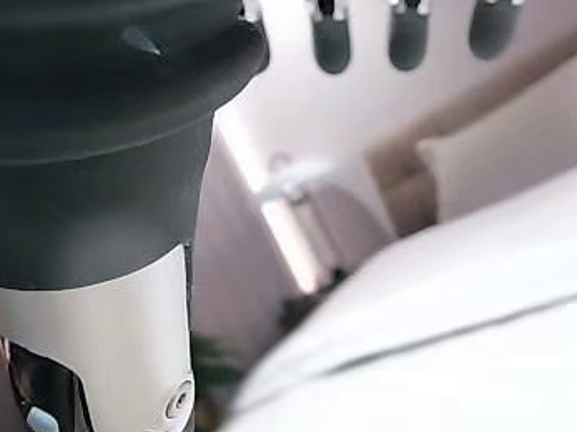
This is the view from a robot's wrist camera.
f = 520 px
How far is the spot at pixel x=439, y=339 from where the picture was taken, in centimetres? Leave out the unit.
70.6
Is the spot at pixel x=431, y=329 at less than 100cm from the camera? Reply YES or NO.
YES
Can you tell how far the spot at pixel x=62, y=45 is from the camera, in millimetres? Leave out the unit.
49
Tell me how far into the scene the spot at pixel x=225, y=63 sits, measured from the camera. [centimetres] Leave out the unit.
6.1
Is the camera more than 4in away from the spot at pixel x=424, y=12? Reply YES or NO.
YES
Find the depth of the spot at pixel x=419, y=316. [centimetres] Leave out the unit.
80.3
